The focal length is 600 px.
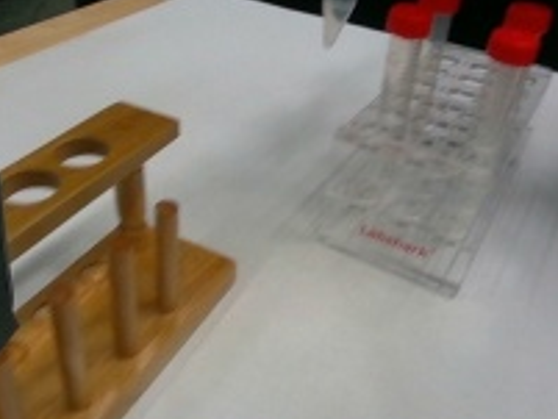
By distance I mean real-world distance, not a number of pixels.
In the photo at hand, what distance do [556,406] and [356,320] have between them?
91mm

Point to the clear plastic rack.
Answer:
(415, 226)

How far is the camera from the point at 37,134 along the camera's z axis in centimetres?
41.3

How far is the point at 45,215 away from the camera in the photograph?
0.684ft

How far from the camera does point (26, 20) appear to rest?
2.21 metres

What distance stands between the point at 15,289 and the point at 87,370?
0.08 meters

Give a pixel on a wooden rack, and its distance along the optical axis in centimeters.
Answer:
(126, 298), 23.0 centimeters

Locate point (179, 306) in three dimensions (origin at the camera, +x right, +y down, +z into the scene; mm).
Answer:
(-46, 44, 275)

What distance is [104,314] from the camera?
0.27 m

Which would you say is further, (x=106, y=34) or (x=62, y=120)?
(x=106, y=34)

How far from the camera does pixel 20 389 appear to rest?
232 millimetres

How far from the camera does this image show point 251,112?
18.25 inches

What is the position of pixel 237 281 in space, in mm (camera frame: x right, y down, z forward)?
(-22, 37, 314)

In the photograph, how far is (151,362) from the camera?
0.824ft

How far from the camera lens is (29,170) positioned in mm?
228

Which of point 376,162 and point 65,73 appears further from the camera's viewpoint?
point 65,73

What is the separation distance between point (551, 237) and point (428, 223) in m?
0.10

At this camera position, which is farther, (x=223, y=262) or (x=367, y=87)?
(x=367, y=87)

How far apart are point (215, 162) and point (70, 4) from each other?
228.5 centimetres
